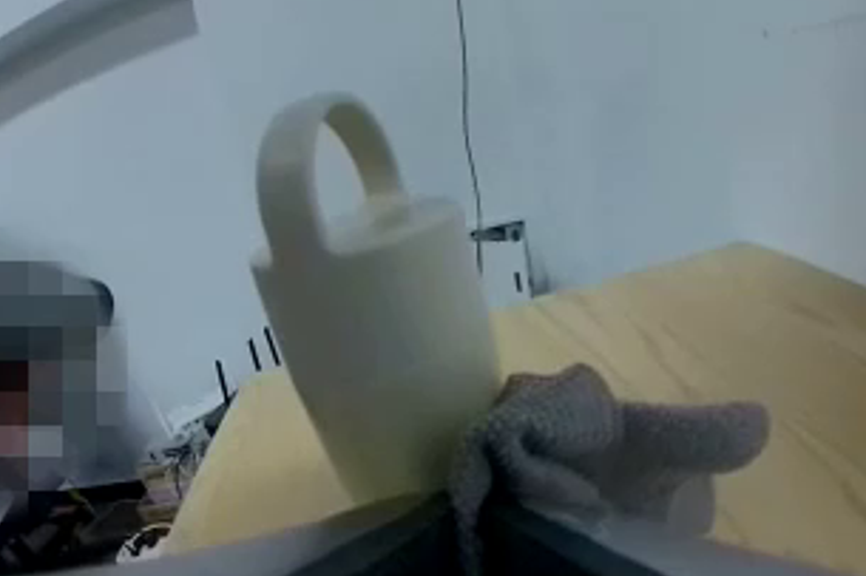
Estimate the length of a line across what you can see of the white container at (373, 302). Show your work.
Actual size ≈ 5.2 cm
Edge pixels: (273, 326), (473, 260)
Size in the image = √((473 − 273)² + (326 − 260)²) = 211 px
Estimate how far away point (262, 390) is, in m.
0.391
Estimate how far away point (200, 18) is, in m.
0.771
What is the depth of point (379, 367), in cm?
9.7
